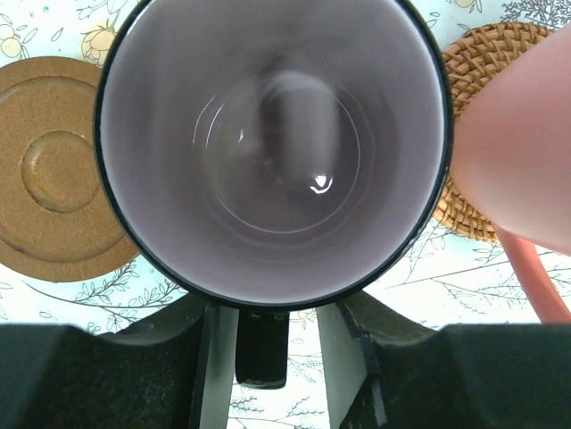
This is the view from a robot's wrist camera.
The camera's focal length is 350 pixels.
Give the pixel coordinates of a mauve cup. <272, 152>
Find a bare tan coaster. Give the pixel, then the depth in centimetres. <53, 170>, 17.3 centimetres
